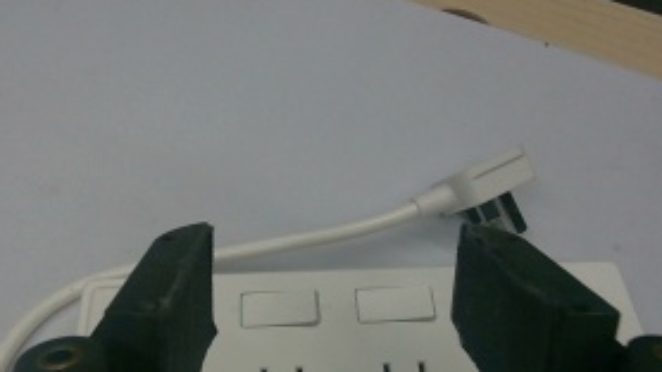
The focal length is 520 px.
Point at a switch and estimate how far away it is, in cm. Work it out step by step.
Location: (386, 304)
Opposite edges: (358, 306), (432, 302)
Size in pixels = sqrt((432 - 358)^2 + (306 - 302)^2) = 74 px
Real size ≈ 2.8 cm
Distance from the camera = focal length * real size / size in pixels = 520 * 2.8 / 74 = 19.7 cm
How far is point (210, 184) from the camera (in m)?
0.256
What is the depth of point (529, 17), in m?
0.333
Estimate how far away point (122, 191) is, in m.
0.254
